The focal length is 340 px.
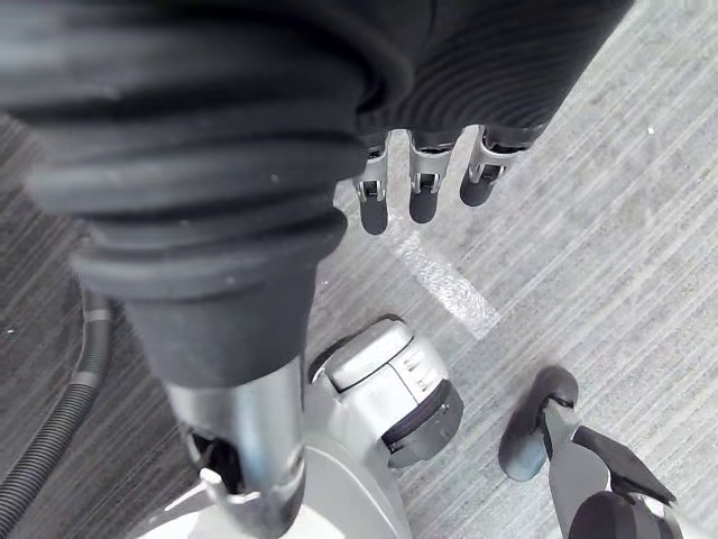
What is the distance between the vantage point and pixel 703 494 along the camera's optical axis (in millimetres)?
572

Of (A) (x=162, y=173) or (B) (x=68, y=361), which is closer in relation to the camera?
(A) (x=162, y=173)

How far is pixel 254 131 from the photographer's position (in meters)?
0.05

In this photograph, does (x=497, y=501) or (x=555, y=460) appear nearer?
(x=555, y=460)

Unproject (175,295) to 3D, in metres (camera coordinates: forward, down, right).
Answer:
(0.065, 0.002, -0.034)

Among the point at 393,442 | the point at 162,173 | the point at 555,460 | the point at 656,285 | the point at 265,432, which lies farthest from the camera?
the point at 656,285

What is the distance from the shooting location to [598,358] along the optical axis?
581 millimetres

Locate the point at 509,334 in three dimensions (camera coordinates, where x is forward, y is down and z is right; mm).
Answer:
(590, 89, 276)

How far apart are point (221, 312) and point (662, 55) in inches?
33.81

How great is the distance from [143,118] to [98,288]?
0.03 meters

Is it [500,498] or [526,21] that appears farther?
[500,498]

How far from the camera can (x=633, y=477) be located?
0.30m

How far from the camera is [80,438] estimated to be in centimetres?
64.3

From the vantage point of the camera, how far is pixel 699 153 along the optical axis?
57.0 cm

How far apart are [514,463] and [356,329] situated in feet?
1.13

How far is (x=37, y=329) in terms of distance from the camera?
65.0 cm

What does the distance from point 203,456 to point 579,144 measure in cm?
71.4

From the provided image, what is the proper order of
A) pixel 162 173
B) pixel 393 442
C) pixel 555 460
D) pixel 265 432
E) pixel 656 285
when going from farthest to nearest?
pixel 656 285
pixel 555 460
pixel 393 442
pixel 265 432
pixel 162 173

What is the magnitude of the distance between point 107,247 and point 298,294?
0.04 metres

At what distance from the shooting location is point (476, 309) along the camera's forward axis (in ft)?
1.95

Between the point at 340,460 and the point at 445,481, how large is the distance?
516mm

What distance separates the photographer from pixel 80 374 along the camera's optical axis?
56.2cm

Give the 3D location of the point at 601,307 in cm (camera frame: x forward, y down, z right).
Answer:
(58.0, 4.1, 42.9)
